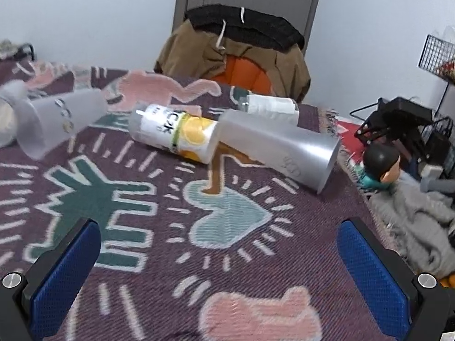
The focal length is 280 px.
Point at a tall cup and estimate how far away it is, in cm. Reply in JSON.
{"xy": [304, 155], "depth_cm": 37.2}
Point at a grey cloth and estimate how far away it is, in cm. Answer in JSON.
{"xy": [419, 219], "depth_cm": 30.8}
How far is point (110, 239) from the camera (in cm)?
26.7
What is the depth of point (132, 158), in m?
0.393
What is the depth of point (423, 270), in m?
0.258
